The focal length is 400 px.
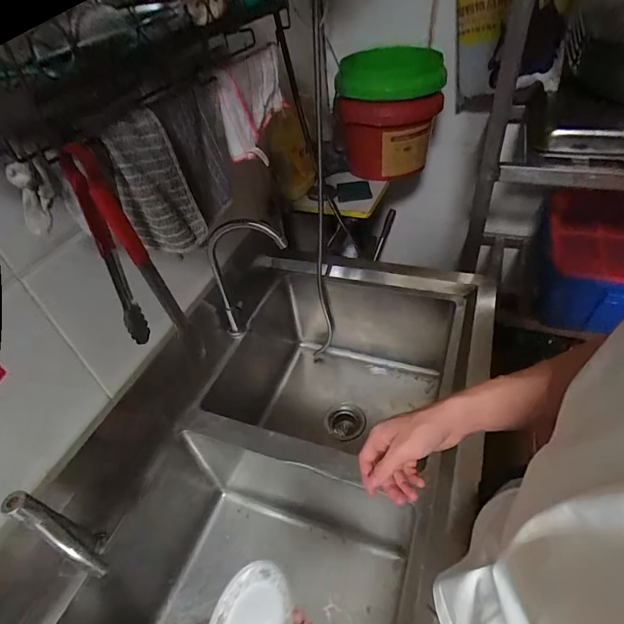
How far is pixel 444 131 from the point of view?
1.289 meters

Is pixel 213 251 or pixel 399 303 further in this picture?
pixel 399 303

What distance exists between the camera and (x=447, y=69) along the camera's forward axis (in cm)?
110.4

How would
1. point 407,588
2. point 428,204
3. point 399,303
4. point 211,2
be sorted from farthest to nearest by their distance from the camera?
point 428,204
point 399,303
point 407,588
point 211,2

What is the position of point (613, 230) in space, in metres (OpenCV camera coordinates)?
(0.912, -0.245, 1.208)

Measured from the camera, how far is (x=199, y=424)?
2.464 ft

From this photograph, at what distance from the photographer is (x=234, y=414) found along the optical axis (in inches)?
48.97

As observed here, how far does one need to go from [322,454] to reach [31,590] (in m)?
0.480

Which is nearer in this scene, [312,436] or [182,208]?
[182,208]

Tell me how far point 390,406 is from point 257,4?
3.096ft

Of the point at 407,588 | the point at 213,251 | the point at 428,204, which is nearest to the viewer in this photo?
the point at 407,588

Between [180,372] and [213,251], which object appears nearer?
[213,251]

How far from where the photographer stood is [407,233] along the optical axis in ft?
5.430

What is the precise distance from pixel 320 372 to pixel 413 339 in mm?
284

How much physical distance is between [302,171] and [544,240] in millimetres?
931

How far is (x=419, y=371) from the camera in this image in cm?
111.2

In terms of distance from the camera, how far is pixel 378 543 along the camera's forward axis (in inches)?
31.82

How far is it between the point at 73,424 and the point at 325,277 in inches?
25.25

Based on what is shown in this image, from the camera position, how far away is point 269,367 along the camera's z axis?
1.244 meters

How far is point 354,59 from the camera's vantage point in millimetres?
1132

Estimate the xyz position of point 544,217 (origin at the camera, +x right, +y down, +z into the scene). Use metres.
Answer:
(0.796, -0.323, 1.365)

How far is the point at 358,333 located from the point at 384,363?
0.114 metres

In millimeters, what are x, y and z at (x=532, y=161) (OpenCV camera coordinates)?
(496, -339, 896)
